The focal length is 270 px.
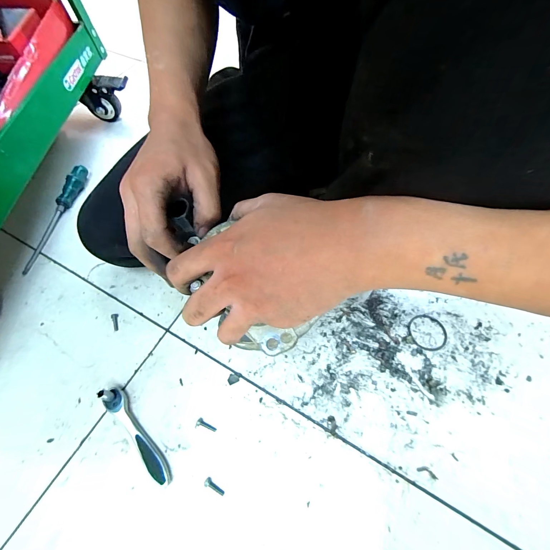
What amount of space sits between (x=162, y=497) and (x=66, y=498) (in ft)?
0.385

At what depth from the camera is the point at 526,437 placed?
352 mm

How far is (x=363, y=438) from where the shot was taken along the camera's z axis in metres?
0.355

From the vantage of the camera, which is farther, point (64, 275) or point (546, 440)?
point (64, 275)

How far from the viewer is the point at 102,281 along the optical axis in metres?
0.472

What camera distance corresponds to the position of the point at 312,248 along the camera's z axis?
15.3cm

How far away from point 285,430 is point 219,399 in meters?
0.102

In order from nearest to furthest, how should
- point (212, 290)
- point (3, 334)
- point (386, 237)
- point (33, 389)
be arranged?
point (386, 237) → point (212, 290) → point (33, 389) → point (3, 334)

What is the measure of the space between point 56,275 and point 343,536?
59.2 centimetres

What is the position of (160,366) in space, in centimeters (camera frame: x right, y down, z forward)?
(-17.4, 13.9, 40.5)

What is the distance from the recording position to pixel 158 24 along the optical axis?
0.827 ft

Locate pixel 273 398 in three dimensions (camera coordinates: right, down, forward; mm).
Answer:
(-2, 177, 381)

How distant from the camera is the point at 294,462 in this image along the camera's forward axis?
1.135 feet

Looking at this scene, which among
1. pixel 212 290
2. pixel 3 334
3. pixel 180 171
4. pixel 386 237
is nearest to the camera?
pixel 386 237

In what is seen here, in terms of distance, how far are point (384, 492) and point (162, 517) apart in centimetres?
27.3

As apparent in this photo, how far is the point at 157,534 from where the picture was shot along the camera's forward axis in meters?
0.314

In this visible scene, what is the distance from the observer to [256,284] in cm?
16.4

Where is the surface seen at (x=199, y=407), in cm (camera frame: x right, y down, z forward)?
(-10.8, 18.8, 37.9)

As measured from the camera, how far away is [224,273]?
172 millimetres

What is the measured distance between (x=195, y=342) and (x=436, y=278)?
0.365 m

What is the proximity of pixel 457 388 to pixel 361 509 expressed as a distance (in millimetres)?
208

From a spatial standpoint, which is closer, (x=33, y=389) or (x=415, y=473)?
(x=415, y=473)

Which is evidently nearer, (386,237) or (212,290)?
(386,237)
